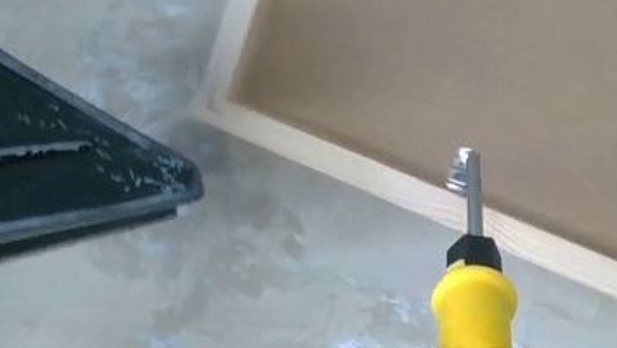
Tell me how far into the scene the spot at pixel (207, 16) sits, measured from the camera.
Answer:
approx. 0.39 m
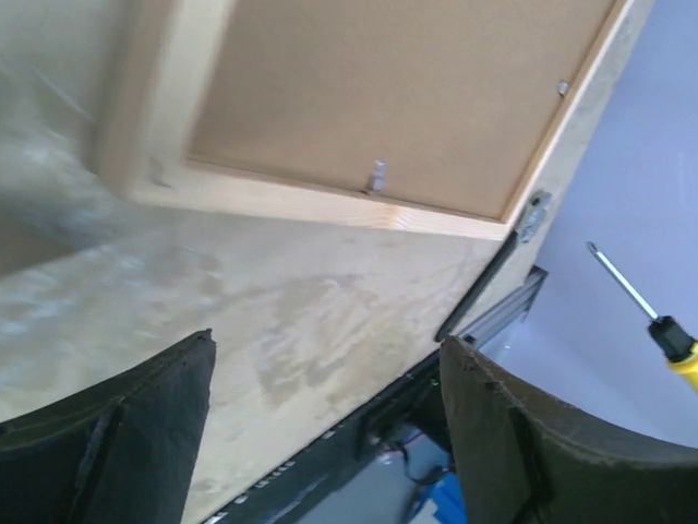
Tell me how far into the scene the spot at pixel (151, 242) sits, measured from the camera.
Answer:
approx. 0.17 m
